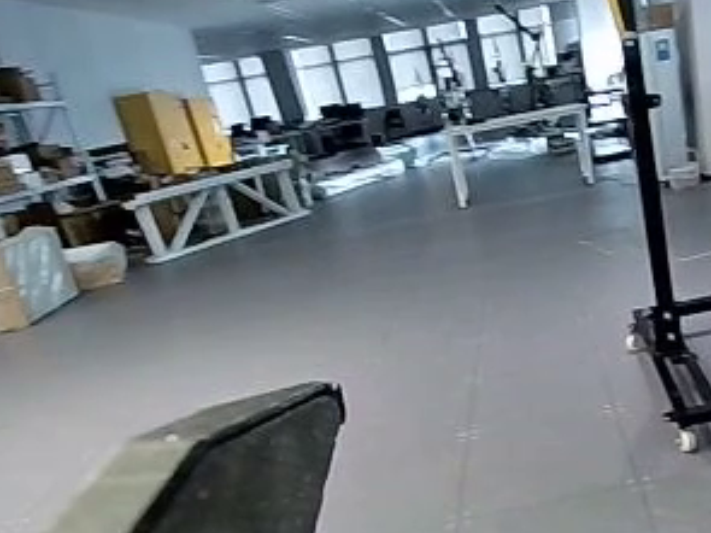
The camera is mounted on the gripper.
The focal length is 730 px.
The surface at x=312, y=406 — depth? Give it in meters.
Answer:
0.097 m
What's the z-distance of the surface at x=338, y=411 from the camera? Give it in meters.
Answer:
0.109 m
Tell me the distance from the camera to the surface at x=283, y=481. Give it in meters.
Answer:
0.088 m
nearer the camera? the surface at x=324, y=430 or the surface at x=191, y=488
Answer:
the surface at x=191, y=488
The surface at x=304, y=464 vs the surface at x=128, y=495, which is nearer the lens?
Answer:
the surface at x=128, y=495
